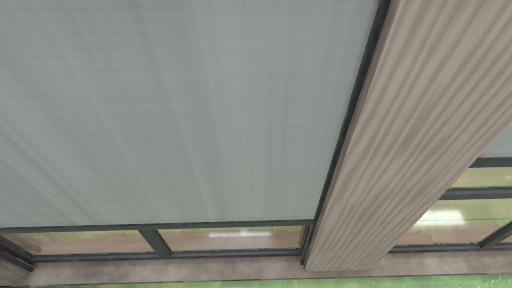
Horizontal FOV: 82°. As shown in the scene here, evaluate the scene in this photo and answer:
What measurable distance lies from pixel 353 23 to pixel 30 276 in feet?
10.64

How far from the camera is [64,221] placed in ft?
6.20

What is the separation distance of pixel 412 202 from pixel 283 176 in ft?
2.41

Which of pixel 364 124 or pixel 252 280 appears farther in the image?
pixel 252 280

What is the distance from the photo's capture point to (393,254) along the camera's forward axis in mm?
2667

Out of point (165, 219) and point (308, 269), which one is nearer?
point (165, 219)

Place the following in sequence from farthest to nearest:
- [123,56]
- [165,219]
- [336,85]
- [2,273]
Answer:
[2,273] → [165,219] → [336,85] → [123,56]

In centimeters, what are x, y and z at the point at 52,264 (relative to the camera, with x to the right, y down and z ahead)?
(-183.8, 108.8, 267.4)

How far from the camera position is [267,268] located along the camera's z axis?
2613mm

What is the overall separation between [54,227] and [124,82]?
1456mm

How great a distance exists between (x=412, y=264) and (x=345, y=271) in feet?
1.97

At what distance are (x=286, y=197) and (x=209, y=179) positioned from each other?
465 millimetres

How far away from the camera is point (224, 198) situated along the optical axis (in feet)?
5.57

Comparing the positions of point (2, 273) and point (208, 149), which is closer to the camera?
point (208, 149)

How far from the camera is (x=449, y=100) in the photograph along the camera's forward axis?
3.385 ft

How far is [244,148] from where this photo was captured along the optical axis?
1341mm

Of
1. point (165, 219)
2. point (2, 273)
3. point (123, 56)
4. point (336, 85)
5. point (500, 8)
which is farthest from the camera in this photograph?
point (2, 273)

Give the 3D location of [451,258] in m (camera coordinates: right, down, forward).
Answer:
(1.740, 1.019, 2.635)

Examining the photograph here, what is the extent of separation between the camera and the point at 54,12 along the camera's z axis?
840 mm

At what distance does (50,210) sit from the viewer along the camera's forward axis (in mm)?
1770

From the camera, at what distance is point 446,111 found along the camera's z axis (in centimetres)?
107.4

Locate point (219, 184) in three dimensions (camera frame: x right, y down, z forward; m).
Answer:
(-0.195, 0.216, 1.578)

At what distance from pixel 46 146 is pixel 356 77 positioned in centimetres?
132.4
